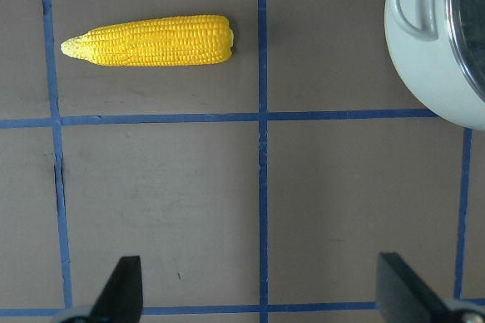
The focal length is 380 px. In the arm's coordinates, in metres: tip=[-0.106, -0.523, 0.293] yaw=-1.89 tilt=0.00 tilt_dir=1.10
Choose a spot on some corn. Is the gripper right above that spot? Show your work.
Corn: pixel (184, 40)
Where the gripper would land: (237, 148)
Offset right in the image: about -0.056 m
Offset up in the image: about 0.119 m
Image right, in the arm's axes = (cos(yaw), sin(yaw)) = (cos(-1.89), sin(-1.89)) = (-0.314, -0.949)
Image up, in the arm's axes = (-sin(yaw), cos(yaw)) = (0.949, -0.314)
Move = offset right * image right + offset up * image up = -0.056 * (-0.314, -0.949) + 0.119 * (0.949, -0.314) = (0.131, 0.016) m
New position = tip + move = (-0.106, -0.523) + (0.131, 0.016) = (0.025, -0.507) m
Length of the move = sqrt(0.131^2 + 0.016^2) = 0.132 m
Lined up (within 0.02 m)? 0.132 >= 0.02, so no
